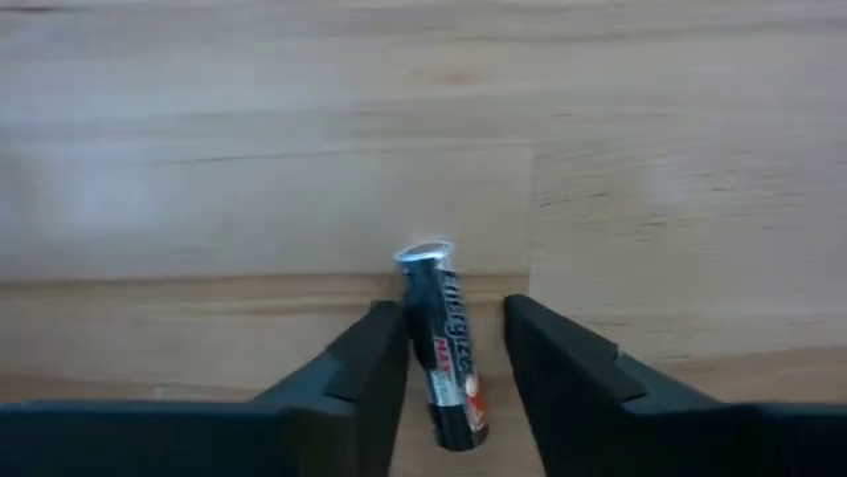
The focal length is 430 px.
Input: How wide should I open the fingers to get around the battery, in cm?
Output: 1
Input: real length of the battery, in cm?
Output: 4
